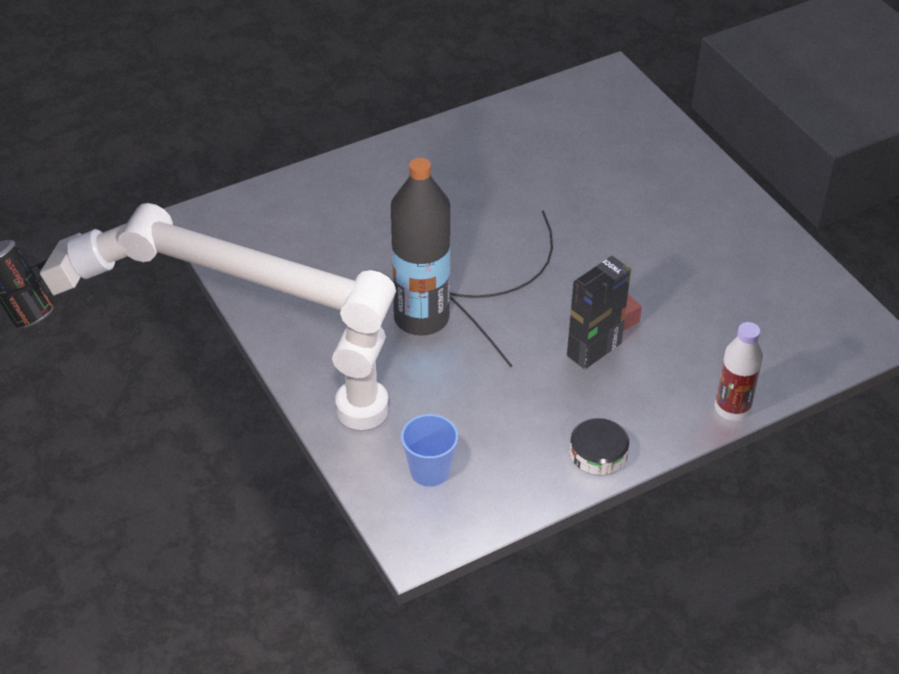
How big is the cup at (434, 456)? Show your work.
Physical span ≈ 9.8 cm
Edge pixels: (424, 415), (441, 482)
Span in pixels = √((441 - 424)² + (482 - 415)²) = 69 px
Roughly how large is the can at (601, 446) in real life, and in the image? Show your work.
Physical span ≈ 8.4 cm
Edge pixels: (570, 446), (629, 446)
Span in pixels = 629 - 570 = 59 px
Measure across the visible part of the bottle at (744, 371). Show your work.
Physical span ≈ 5.2 cm
Edge pixels: (723, 367), (759, 375)
Span in pixels = √((759 - 723)² + (375 - 367)²) = 37 px
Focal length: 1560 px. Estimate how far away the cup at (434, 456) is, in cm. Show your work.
Depth = focal length × physical span / span in pixels = 1560 × 9.8 / 69 = 221.6 cm
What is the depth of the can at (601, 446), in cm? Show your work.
Depth = focal length × physical span / span in pixels = 1560 × 8.4 / 59 = 222.1 cm
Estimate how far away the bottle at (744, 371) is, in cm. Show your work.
Depth = focal length × physical span / span in pixels = 1560 × 5.2 / 37 = 219.2 cm
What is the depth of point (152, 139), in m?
3.784
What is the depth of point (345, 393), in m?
2.299
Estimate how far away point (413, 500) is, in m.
2.209
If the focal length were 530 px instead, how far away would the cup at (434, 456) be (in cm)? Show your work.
Depth = focal length × physical span / span in pixels = 530 × 9.8 / 69 = 75.3 cm
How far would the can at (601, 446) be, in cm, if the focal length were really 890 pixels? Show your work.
Depth = focal length × physical span / span in pixels = 890 × 8.4 / 59 = 126.7 cm
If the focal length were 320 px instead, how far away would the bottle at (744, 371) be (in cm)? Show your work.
Depth = focal length × physical span / span in pixels = 320 × 5.2 / 37 = 45.0 cm
